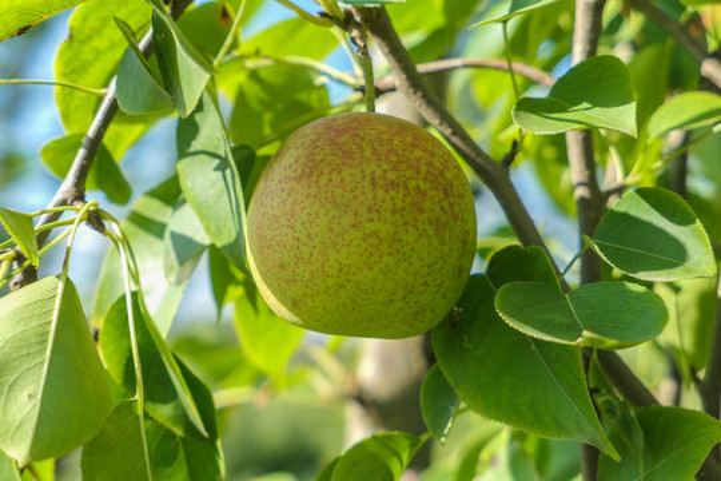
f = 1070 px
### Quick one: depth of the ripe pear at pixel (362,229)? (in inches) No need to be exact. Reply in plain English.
The ripe pear at pixel (362,229) lies at roughly 14 in from the camera.

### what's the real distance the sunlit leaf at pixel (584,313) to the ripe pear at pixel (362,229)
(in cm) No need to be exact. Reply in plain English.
The distance separating the sunlit leaf at pixel (584,313) and the ripe pear at pixel (362,229) is roughly 8 cm.

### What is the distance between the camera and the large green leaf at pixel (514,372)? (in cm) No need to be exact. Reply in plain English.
In camera coordinates, the large green leaf at pixel (514,372) has a depth of 36 cm.

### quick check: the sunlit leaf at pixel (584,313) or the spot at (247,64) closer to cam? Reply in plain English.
Checking the sunlit leaf at pixel (584,313) against the spot at (247,64), the one with less depth is the sunlit leaf at pixel (584,313).

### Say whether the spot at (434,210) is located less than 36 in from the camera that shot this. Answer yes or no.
yes

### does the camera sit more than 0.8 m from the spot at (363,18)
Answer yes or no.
no

